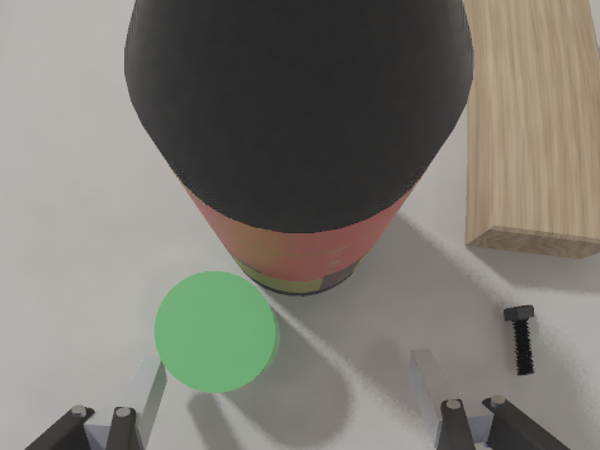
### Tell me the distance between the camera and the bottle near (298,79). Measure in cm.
approx. 5.9 centimeters

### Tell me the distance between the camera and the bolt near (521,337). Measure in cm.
approx. 19.7 centimeters

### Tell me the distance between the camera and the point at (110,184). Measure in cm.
approx. 22.1 centimeters

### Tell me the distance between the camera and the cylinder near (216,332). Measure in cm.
approx. 16.2 centimeters

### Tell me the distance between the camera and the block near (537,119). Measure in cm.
approx. 19.3 centimeters

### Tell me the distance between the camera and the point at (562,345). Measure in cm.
approx. 20.4 centimeters

